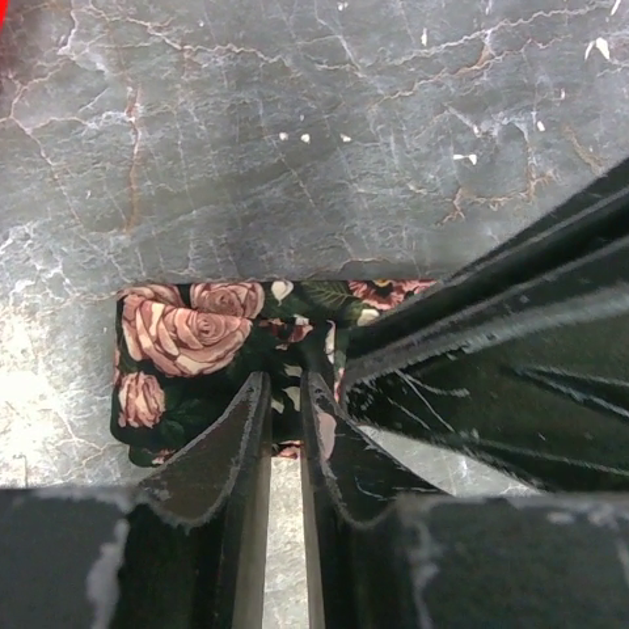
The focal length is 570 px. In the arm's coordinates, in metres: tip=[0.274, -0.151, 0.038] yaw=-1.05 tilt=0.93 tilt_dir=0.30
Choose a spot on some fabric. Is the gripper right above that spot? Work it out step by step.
Fabric: pixel (203, 333)
Spot straight below the gripper: (259, 378)
Offset right in the image ~ -0.018 m
Offset up in the image ~ 0.014 m
Image right, in the arm's axes = (cos(yaw), sin(yaw)) = (cos(-1.05), sin(-1.05)) = (0.498, -0.867)
Image up, in the arm's axes = (-sin(yaw), cos(yaw)) = (0.867, 0.498)
Move = offset right * image right + offset up * image up = -0.018 * (0.498, -0.867) + 0.014 * (0.867, 0.498) = (0.003, 0.023) m
Goal = tip + move = (0.274, -0.151) + (0.003, 0.023) = (0.277, -0.128) m
Length of the move = sqrt(0.003**2 + 0.023**2) = 0.023 m
Lined up (within 0.02 m)? 0.023 >= 0.02, so no
